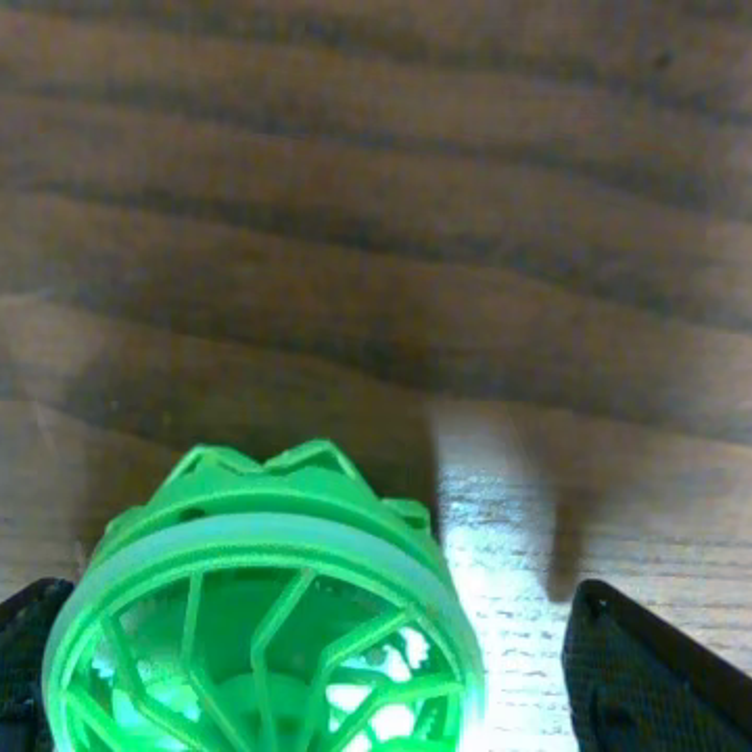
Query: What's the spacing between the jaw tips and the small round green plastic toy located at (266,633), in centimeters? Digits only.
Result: 2.5
